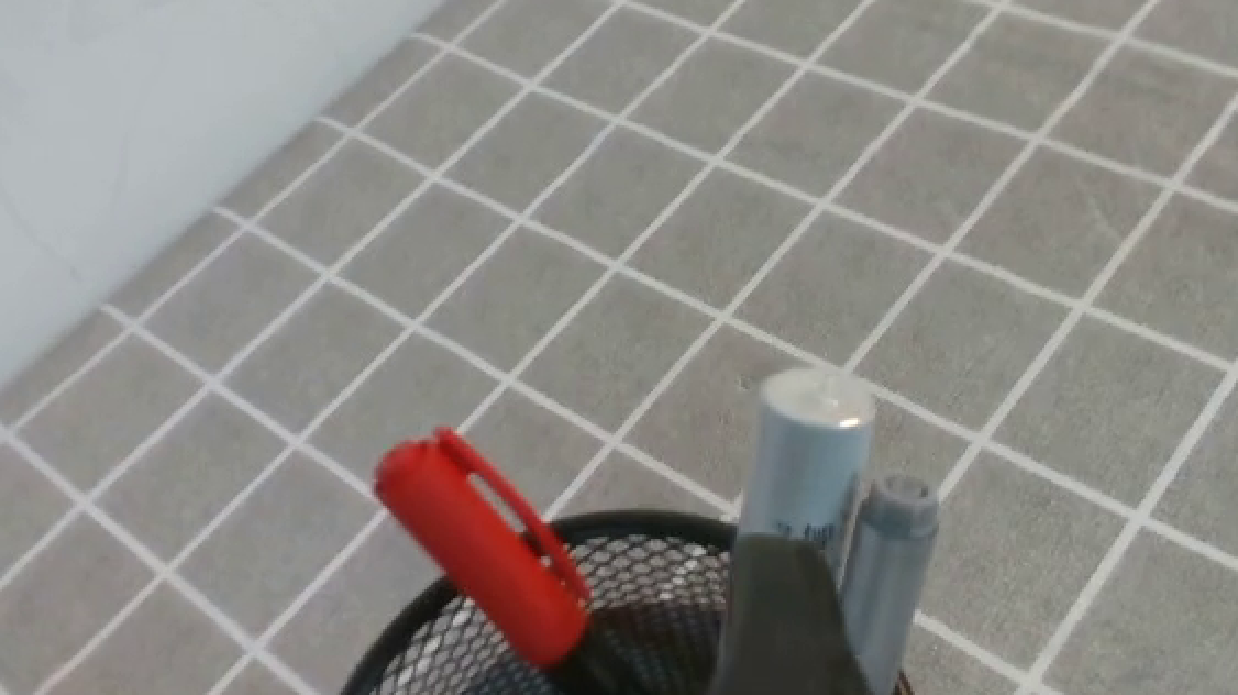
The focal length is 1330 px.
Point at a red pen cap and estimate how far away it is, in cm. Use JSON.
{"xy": [440, 476], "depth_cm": 19.4}
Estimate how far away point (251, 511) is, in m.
0.362
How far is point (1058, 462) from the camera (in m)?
0.315
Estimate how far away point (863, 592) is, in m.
0.169
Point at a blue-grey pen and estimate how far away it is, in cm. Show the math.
Position in the image: (816, 410)
Edges: (753, 460), (860, 476)
Size in the image = √((860 - 753)² + (476 - 460)²) = 108 px
Real size ≈ 1.4 cm
Depth = focal length · real size / size in the image = 1330 · 1.4 / 108 = 17.2 cm
